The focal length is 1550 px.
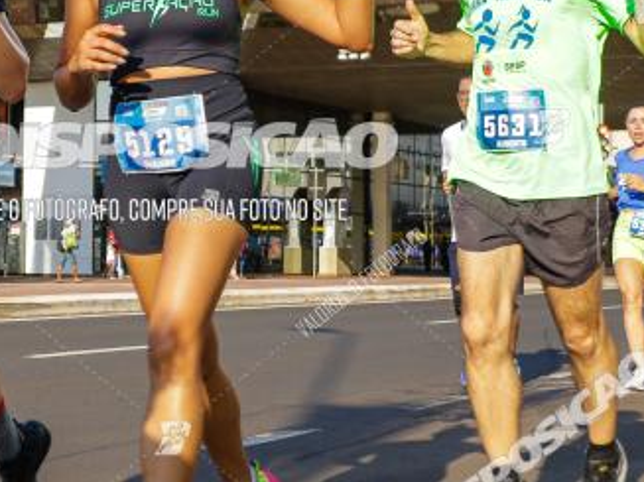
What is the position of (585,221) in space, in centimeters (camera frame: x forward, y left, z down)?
(502, -83, -6)

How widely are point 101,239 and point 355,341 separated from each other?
27195mm

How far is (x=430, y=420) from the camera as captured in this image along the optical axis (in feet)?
29.0

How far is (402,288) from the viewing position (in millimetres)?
35001

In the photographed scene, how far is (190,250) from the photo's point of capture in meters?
4.10

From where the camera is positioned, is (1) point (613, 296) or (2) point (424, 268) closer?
(1) point (613, 296)

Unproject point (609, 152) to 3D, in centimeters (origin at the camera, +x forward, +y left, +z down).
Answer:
(1087, -196, -61)

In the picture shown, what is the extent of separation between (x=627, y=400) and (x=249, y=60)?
3314 cm

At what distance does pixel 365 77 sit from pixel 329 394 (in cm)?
3658

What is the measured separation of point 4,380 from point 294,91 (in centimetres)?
3981

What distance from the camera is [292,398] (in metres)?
9.92

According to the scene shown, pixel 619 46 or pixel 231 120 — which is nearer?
pixel 231 120

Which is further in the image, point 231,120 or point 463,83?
point 463,83

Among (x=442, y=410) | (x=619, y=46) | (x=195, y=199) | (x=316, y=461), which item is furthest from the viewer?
(x=619, y=46)

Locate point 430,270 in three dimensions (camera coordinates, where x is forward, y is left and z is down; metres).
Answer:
(61.45, -4.18, 1.14)

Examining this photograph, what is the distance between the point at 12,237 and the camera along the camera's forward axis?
3979 centimetres

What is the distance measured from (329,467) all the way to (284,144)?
41056 mm

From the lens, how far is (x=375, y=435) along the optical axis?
8097mm

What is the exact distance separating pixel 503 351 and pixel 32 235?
35183mm

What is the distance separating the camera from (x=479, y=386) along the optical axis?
503 cm

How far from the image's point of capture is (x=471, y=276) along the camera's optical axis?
505 centimetres

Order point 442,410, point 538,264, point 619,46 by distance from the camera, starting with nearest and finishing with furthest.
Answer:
point 538,264 → point 442,410 → point 619,46

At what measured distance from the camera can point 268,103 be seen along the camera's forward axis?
50204 mm
